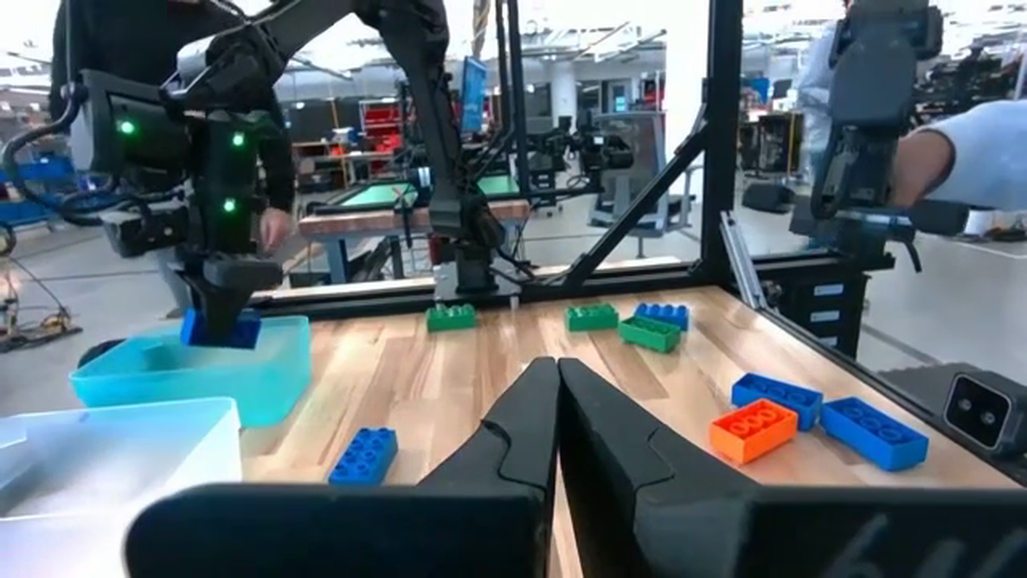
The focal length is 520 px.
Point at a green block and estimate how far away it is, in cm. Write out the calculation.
Location: (644, 331)
Opposite edges: (619, 324), (678, 342)
Span in pixels = √((678 - 619)² + (342 - 324)²) = 62 px
Physical span ≈ 6.8 cm
Distance from the camera = focal length × physical span / span in pixels = 520 × 6.8 / 62 = 57.0 cm
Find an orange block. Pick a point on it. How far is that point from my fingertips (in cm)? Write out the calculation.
Where the fingertips would meet: at (565, 384), depth ≈ 11.0 cm
Orange block: at (758, 426), depth ≈ 38.7 cm
Ahead = object depth - fingertip depth = 38.7 - 11.0 = 27.7 cm
Right of the fingertips ≈ 17.0 cm
Down from the fingertips ≈ 8.0 cm
Total distance = √(ahead² + right² + down²) = √(27.7² + 17.0² + 8.0²) = 33.5 cm
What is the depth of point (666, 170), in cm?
72.2
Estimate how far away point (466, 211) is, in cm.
68.9
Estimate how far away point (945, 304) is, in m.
2.951
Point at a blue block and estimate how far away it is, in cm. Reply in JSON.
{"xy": [883, 440], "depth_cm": 36.2}
